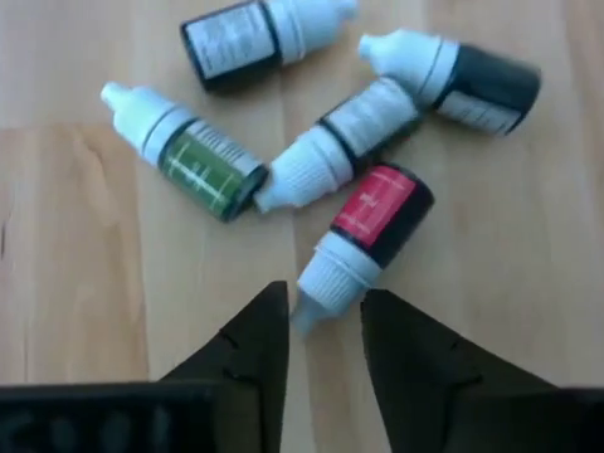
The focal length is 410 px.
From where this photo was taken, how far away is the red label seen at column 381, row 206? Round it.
About 10 cm
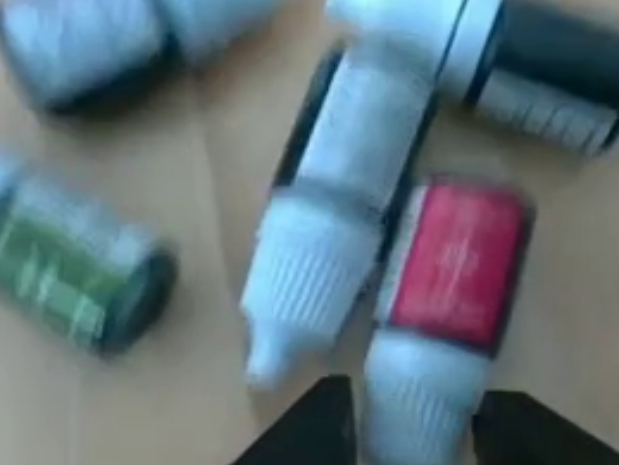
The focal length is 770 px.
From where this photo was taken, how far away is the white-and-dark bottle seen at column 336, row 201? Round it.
About 11 cm
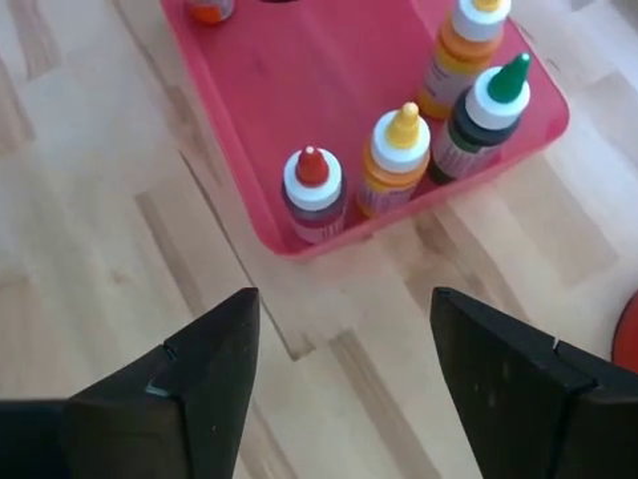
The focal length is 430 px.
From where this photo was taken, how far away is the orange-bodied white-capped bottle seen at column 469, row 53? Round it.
About 24 cm
